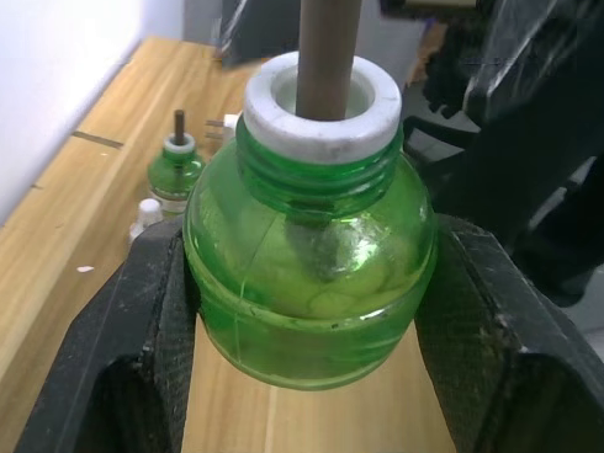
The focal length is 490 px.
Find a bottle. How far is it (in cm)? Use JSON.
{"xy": [312, 223], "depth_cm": 6.9}
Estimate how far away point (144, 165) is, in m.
0.379
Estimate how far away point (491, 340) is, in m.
0.063
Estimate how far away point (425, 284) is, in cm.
7.8
